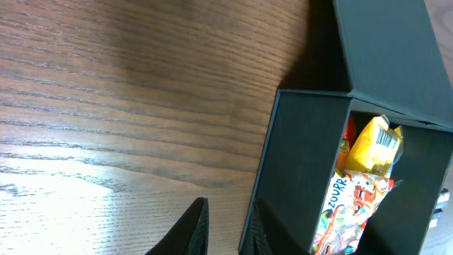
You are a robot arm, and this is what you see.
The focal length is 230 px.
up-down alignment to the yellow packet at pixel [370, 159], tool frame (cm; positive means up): -6.4
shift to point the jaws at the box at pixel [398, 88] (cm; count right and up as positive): (14.8, 1.6)
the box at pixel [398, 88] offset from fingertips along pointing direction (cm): 12.2
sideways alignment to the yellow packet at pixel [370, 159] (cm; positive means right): 15.1
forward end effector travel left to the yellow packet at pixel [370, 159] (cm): 13.3
